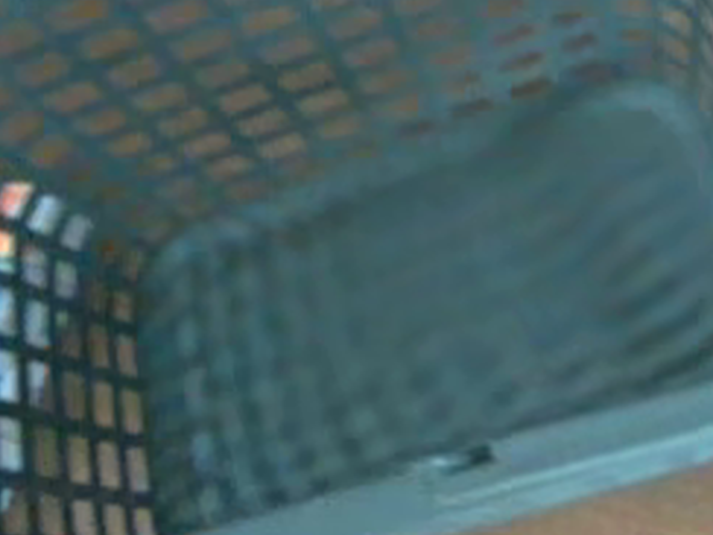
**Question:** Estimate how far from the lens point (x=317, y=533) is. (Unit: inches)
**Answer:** 10.4 in

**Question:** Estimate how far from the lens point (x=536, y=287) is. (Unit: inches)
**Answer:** 20.7 in

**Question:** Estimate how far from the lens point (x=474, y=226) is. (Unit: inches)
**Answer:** 21.7 in

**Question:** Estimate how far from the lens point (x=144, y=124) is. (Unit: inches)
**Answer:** 21.0 in

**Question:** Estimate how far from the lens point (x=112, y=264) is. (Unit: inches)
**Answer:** 23.3 in

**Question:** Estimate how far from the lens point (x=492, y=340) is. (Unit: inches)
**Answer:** 20.6 in

